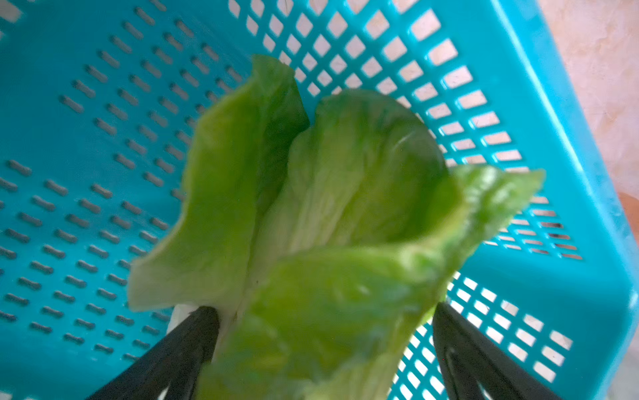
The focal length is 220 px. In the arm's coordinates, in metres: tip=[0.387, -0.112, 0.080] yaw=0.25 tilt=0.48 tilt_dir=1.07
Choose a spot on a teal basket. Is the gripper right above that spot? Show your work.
Teal basket: pixel (539, 104)
Going straight down, the gripper lands at: (288, 255)
Gap right in the image ~ 0.068 m
Gap up in the image ~ 0.080 m
Image right, in the arm's axes = (cos(yaw), sin(yaw)) = (cos(0.25), sin(0.25)) = (0.969, 0.247)
Image up, in the arm's axes = (-sin(yaw), cos(yaw)) = (-0.247, 0.969)
Move = gap right * image right + gap up * image up = 0.068 * (0.969, 0.247) + 0.080 * (-0.247, 0.969) = (0.046, 0.094) m
New position = tip + move = (0.387, -0.112) + (0.046, 0.094) = (0.433, -0.018) m
Length of the move = sqrt(0.046**2 + 0.094**2) = 0.105 m
Lined up (within 0.02 m)? 0.105 >= 0.02, so no
